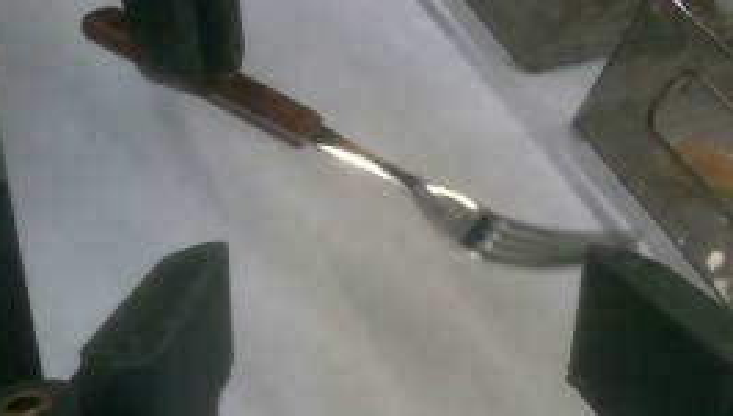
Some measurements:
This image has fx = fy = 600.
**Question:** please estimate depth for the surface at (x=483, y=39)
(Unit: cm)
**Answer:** Roughly 33.1 centimetres

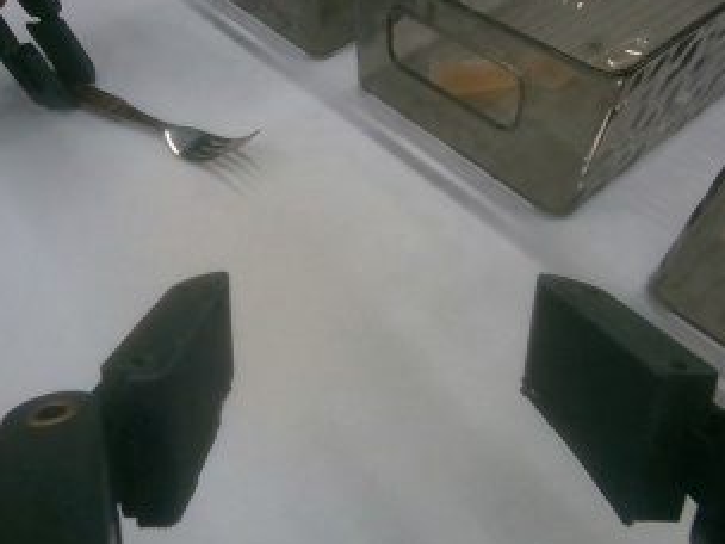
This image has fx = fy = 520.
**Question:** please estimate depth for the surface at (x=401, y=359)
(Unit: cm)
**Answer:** Roughly 20.7 centimetres

